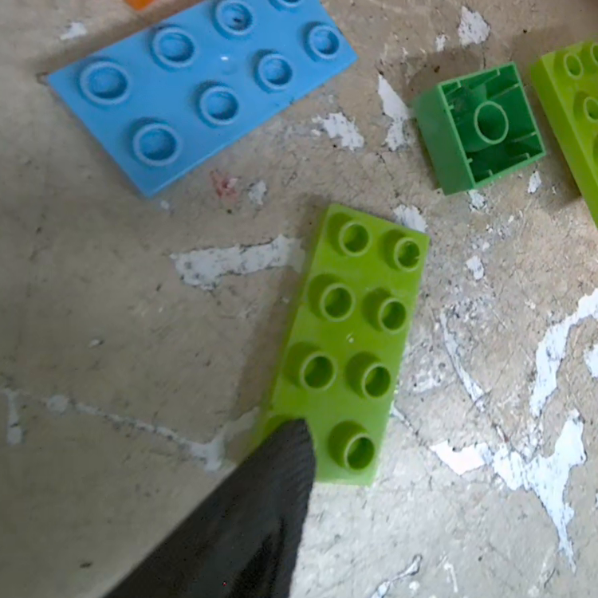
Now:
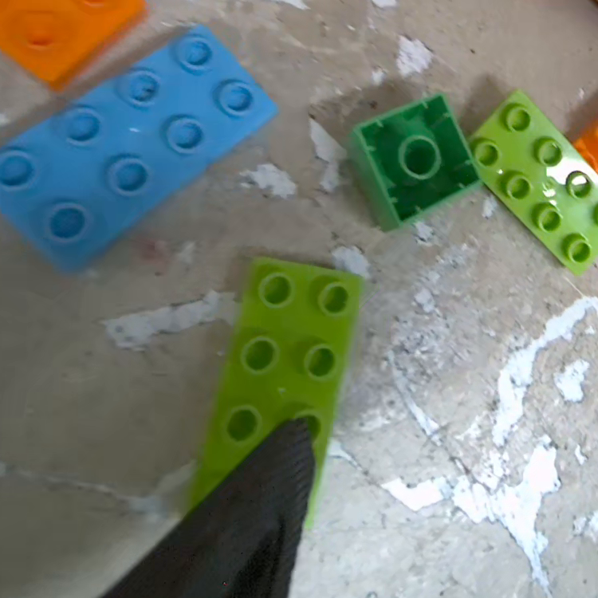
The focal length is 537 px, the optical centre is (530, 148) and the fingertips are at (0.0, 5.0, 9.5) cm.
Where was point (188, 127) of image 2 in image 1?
[277, 64]
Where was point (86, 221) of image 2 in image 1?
[177, 145]
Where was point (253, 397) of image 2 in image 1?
[329, 344]
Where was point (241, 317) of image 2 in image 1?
[313, 263]
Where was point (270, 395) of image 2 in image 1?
[343, 344]
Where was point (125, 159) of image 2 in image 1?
[216, 87]
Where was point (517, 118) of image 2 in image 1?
[573, 98]
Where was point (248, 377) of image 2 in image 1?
[325, 324]
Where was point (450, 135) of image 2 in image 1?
[516, 106]
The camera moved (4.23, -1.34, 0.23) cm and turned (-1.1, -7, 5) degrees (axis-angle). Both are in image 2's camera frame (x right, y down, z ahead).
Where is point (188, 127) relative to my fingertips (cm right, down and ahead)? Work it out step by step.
Same point in image 1: (277, 64)
Lens distortion: small
Without the rotation = (277, 64) rotated by (1.1, 7, -5) degrees = (346, 76)
Disparity in x = 346 - 188 = 158 px
Pixels from centre = 346 - 530 = -184 px
Depth = (focal length * move right - pixels from centre * move ahead) / disparity = (537 * 4.23 - (-184) * 0.23) / 158 = (2271.51 - (-42.32)) / 158 = 2313.83 / 158 = 14.6 cm
Right of the camera = (x - centre x) * depth / focal length = (188 - 530) * 14.6 / 537 = -9.3 cm
Down from the camera = (y - centre y) * depth / focal length = (127 - 148) * 14.6 / 537 = -0.6 cm
Offset = (right, down, depth) - fingertips = (-9.3, -0.6, 14.6) - (0.0, 5.0, 9.5) = (-9.3, -5.6, 5.1) cm
If I closed now, would that point be between the fingertips? no
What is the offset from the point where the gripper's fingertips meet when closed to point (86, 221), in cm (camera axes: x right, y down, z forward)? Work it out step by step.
Same point in image 1: (177, 145)
Lens distortion: small
Without the rotation = (177, 145) rotated by (1.1, 7, -5) degrees = (265, 161)
Disparity in x = 265 - 86 = 179 px
Pixels from centre = 265 - 530 = -265 px
Depth = (focal length * move right - pixels from centre * move ahead) / disparity = (537 * 4.23 - (-265) * 0.23) / 179 = (2271.51 - (-60.95)) / 179 = 2332.46 / 179 = 13.0 cm
Right of the camera = (x - centre x) * depth / focal length = (86 - 530) * 13.0 / 537 = -10.7 cm
Down from the camera = (y - centre y) * depth / focal length = (221 - 148) * 13.0 / 537 = 1.8 cm
Offset = (right, down, depth) - fingertips = (-10.7, 1.8, 13.0) - (0.0, 5.0, 9.5) = (-10.7, -3.2, 3.5) cm
If I closed now, would that point be between the fingertips? no
